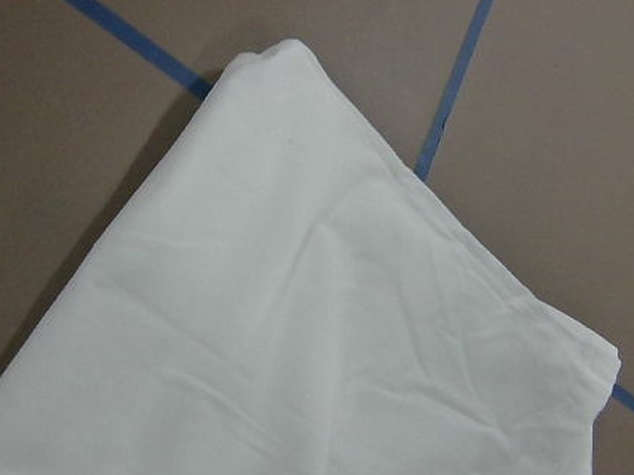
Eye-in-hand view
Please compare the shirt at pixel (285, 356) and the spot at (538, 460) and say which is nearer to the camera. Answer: the shirt at pixel (285, 356)
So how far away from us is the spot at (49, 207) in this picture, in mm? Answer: about 303 mm
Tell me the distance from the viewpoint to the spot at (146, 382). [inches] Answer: about 12.2 in
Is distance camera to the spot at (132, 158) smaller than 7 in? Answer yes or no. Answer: no
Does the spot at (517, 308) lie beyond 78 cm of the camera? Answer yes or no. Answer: no
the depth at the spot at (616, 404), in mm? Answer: about 470 mm
